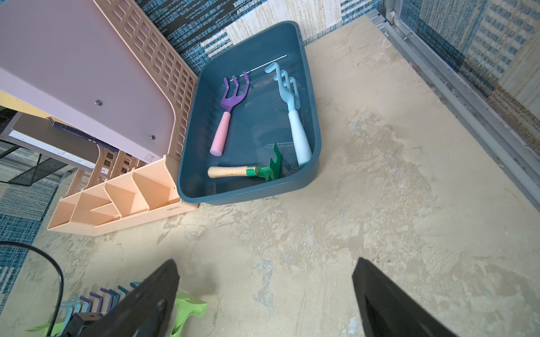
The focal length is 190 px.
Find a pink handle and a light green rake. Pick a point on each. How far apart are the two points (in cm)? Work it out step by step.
Pink handle: pixel (226, 116), depth ≈ 43.4 cm
Light green rake: pixel (187, 309), depth ≈ 26.0 cm
Gap in the image plane ≈ 29.0 cm
Depth gap = 43.4 - 26.0 = 17.4 cm
Distance = √(gap in the image plane² + depth gap²) = √(29.0² + 17.4²) = 33.8 cm
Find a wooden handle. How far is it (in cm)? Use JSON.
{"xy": [242, 171], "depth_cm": 34.5}
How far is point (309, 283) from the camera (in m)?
0.249
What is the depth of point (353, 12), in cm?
43.9
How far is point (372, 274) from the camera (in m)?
0.084
